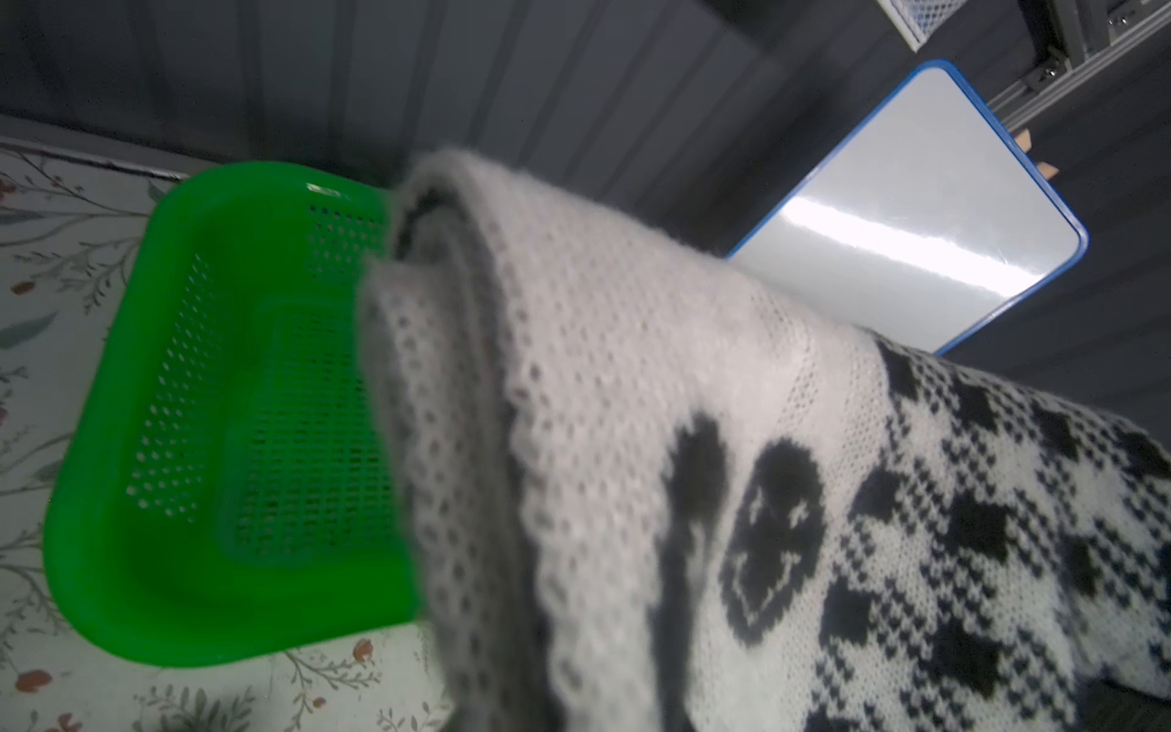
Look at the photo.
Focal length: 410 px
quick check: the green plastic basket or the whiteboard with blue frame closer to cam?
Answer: green plastic basket
